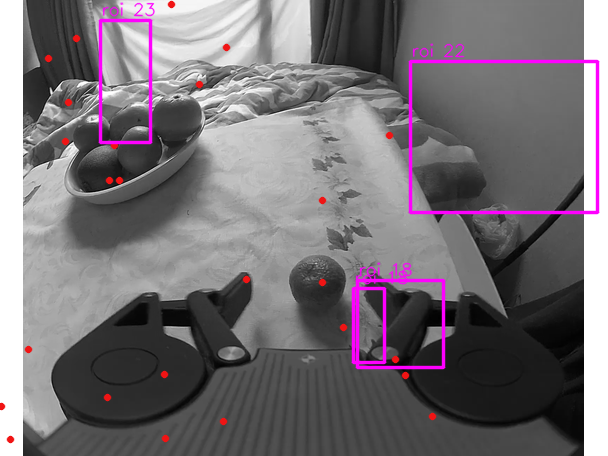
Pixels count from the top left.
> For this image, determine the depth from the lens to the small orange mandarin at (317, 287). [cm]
Around 15.0 cm
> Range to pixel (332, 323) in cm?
Around 16.0 cm
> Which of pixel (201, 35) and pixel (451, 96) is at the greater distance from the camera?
Pixel (201, 35)
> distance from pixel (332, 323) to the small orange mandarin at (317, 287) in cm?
Around 3.1 cm
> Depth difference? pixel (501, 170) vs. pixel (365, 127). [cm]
Around 26.5 cm
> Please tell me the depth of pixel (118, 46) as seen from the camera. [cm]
Around 101.9 cm
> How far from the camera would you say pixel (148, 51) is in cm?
Around 110.4 cm
